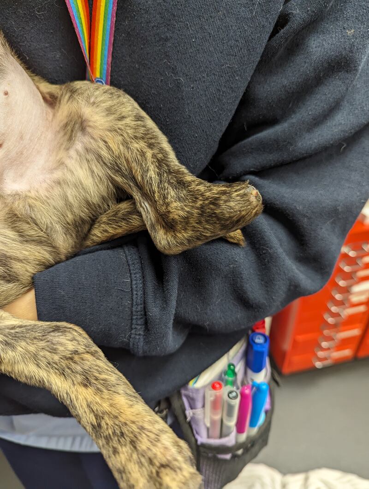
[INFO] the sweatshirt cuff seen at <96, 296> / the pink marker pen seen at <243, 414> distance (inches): 6.6
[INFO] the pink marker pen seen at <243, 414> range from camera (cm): 41.1
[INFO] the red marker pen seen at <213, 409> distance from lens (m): 0.401
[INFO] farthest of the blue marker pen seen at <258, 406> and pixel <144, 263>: blue marker pen seen at <258, 406>
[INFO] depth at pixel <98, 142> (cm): 36.1
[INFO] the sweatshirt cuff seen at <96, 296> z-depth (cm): 32.4
